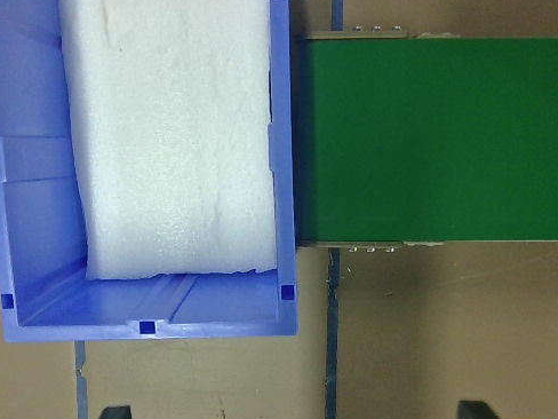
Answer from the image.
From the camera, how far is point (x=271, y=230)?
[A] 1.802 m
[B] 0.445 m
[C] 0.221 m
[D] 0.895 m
B
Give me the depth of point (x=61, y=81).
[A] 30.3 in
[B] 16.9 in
B
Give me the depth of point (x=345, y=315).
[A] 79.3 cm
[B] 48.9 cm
B
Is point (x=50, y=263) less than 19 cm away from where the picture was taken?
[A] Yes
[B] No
B
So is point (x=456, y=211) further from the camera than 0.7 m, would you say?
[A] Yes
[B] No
B
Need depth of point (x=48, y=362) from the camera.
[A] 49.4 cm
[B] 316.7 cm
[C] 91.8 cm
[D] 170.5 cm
A
